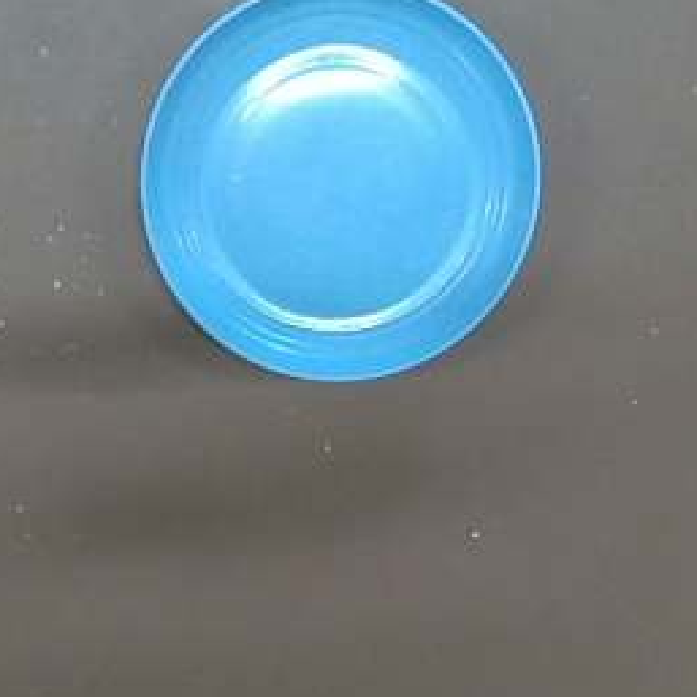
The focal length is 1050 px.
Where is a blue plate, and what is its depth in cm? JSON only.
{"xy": [340, 145], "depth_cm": 53.4}
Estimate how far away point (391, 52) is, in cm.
51.8
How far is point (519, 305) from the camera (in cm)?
56.5
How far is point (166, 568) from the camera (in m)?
0.599
